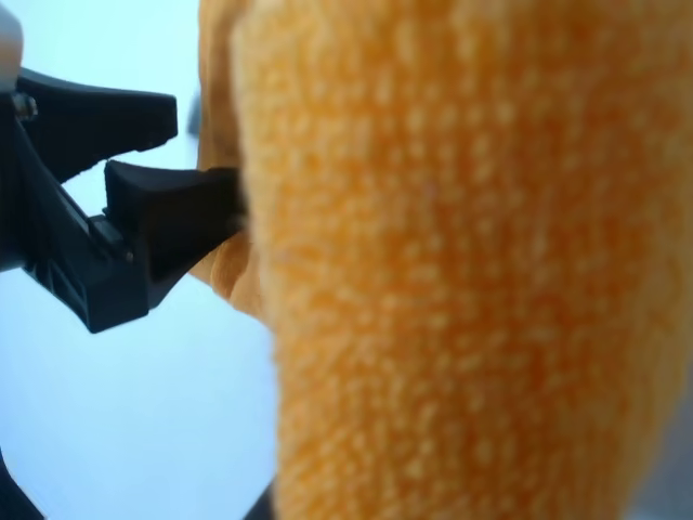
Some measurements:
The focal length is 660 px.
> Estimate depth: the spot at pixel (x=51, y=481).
around 21.9 in
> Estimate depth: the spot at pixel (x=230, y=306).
around 12.3 in
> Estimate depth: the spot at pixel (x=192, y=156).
around 12.2 in
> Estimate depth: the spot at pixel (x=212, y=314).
around 12.8 in
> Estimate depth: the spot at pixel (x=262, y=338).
around 11.8 in
